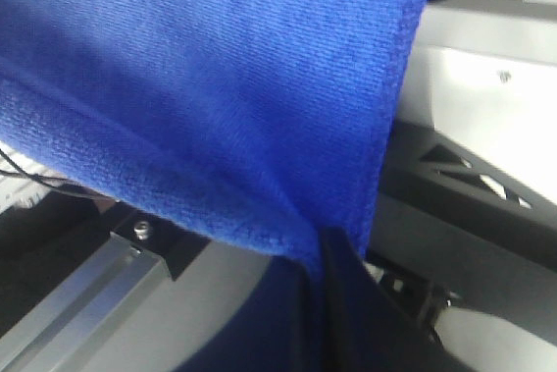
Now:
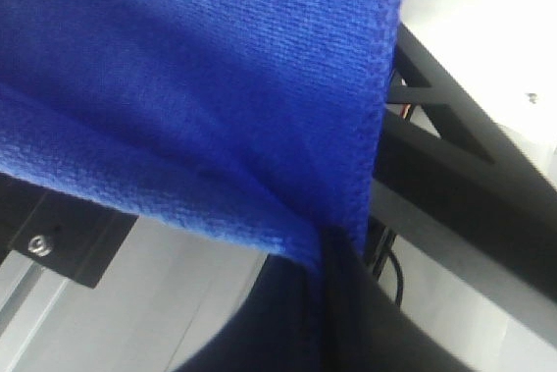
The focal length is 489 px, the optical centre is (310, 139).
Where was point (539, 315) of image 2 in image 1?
out of view
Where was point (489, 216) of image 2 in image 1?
[531, 235]
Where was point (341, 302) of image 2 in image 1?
on the gripper
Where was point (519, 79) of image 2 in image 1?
[545, 194]
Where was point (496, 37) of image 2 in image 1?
[523, 152]
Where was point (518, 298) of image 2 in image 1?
out of view
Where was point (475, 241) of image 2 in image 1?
[520, 254]
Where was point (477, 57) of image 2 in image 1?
[507, 171]
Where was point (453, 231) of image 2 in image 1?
[501, 248]
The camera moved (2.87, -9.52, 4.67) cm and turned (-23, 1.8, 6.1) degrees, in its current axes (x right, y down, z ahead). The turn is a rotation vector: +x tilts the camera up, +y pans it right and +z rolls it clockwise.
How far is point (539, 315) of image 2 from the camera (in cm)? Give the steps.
Same point in image 1: out of view, so can't triangulate
Depth by eye ≈ 19.6 cm
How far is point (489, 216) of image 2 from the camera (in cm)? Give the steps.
Same point in image 1: (531, 235)
Lens distortion: small
Without the rotation = (531, 235) rotated by (23, -1.8, -6.1) degrees = (514, 13)
Shift in y = 13 − 216 = -203 px
Pixels from centre = 13 − 139 = -126 px
Depth = (focal length × move down − pixels from centre × move ahead) / shift = (489 × (-9.52) − (-126) × 4.67) / (-203) = (-4655.28 − (-588.42)) / (-203) = -4066.86 / (-203) = 20.0 cm
